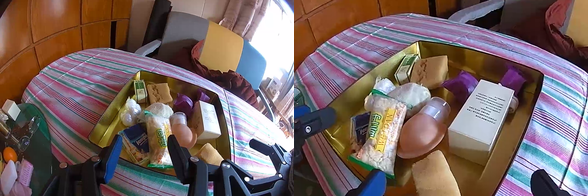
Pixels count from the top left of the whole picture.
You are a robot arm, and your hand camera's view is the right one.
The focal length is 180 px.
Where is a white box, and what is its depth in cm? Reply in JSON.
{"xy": [483, 116], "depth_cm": 20.1}
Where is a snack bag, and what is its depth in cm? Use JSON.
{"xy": [382, 136], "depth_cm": 19.5}
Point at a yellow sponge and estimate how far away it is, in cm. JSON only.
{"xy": [439, 190], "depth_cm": 14.5}
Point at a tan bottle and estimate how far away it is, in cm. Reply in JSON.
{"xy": [424, 133], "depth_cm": 20.7}
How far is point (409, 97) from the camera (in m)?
0.247
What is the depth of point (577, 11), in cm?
61.1
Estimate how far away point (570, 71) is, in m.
0.353
